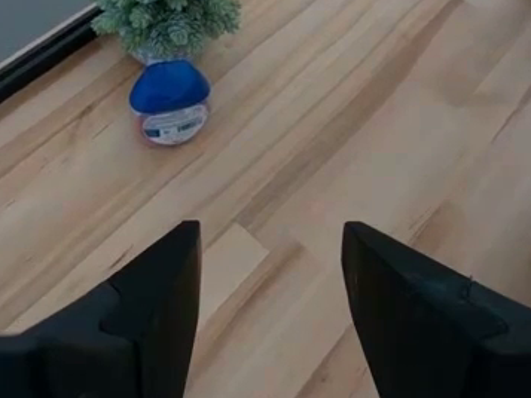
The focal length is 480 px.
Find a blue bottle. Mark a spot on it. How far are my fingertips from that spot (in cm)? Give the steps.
Where the fingertips would meet: at (277, 247), depth: about 11.0 cm
Blue bottle: at (171, 86), depth: about 40.2 cm
Ahead = object depth - fingertip depth = 40.2 - 11.0 = 29.2 cm
Right of the fingertips: about -6.1 cm
Down from the fingertips: about -8.3 cm
Total distance = sqrt(ahead^2 + right^2 + down^2) = sqrt(29.2^2 + (-6.1)^2 + (-8.3)^2) = 31.0 cm
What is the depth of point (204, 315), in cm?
41.2
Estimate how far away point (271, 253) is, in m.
0.442
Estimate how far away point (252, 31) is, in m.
0.552
